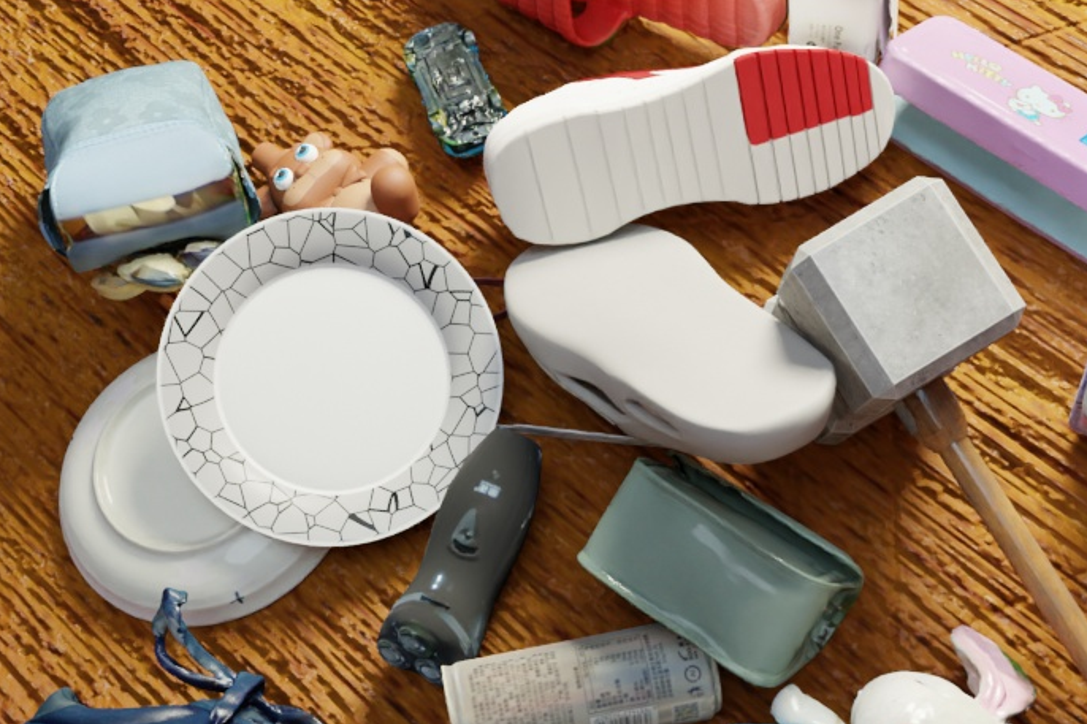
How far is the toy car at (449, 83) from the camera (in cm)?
91.9
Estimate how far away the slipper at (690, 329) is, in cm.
76.8
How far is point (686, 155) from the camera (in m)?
0.81
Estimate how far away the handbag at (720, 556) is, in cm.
73.8
